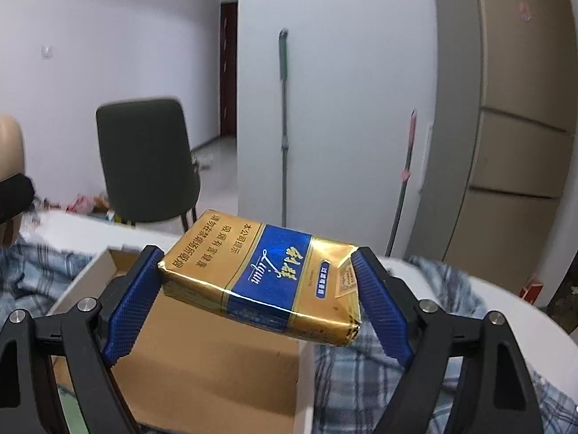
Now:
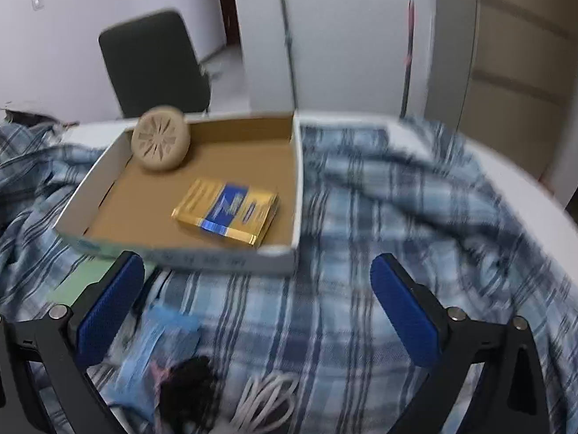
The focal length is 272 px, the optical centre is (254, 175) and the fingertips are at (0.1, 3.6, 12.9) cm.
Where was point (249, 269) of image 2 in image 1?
out of view
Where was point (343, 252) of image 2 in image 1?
[347, 423]
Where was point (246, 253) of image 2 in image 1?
out of view
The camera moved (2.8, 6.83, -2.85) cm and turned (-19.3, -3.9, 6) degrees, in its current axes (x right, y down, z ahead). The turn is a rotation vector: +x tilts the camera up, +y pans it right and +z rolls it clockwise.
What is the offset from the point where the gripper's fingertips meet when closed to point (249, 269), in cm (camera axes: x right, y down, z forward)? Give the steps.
Match in image 1: out of view, so can't triangulate
Depth by eye: about 19.1 cm
Right of the camera: about -0.4 cm
Down from the camera: about 6.8 cm
From the fingertips = (right, down, depth) - fingertips = (-0.4, 6.8, 19.1) - (0.1, 3.6, 12.9) = (-0.5, 3.2, 6.2) cm
Between the fingers? no
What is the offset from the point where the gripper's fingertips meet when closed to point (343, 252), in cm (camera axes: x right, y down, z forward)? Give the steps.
Match in image 1: (347, 423)
Lens distortion: too large to triangulate
Depth by eye: about 22.1 cm
Right of the camera: about 7.7 cm
Down from the camera: about 6.6 cm
From the fingertips = (right, down, depth) - fingertips = (7.7, 6.6, 22.1) - (0.1, 3.6, 12.9) = (7.6, 3.0, 9.2) cm
Between the fingers? no
